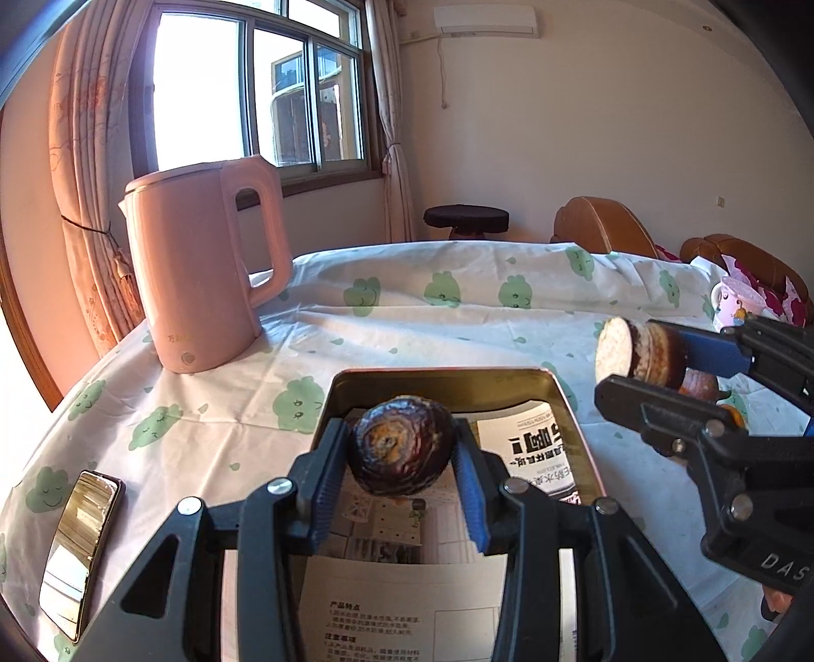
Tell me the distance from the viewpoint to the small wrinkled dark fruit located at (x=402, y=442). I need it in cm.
10.2 cm
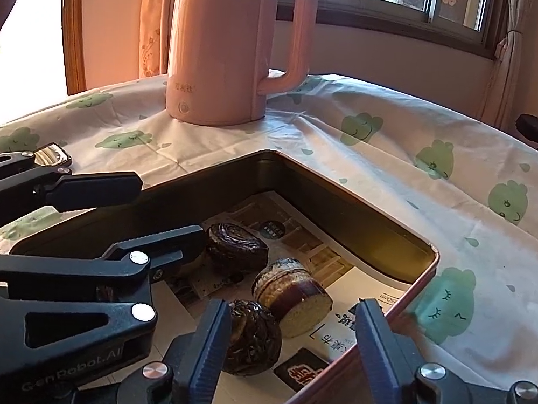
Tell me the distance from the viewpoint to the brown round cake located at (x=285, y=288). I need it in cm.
15.7 cm
